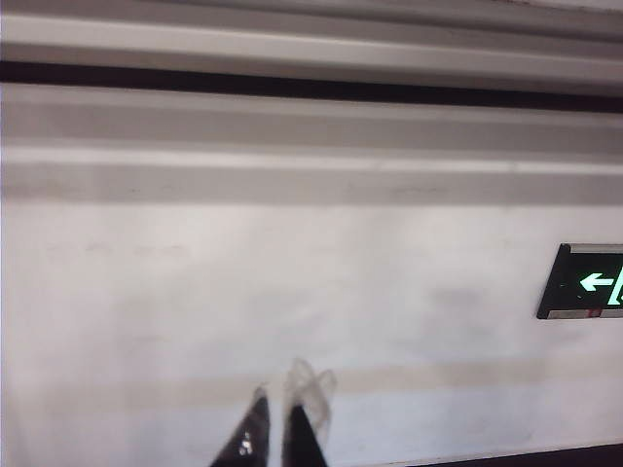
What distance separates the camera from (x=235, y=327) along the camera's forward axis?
0.433m

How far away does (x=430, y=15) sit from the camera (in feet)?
0.987

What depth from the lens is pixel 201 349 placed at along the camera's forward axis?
1.432 ft

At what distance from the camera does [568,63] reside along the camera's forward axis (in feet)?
1.059

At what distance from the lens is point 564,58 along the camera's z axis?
324 millimetres

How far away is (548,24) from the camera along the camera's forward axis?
0.317 m

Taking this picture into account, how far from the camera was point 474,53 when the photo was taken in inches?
11.99

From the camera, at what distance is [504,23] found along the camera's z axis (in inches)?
12.26
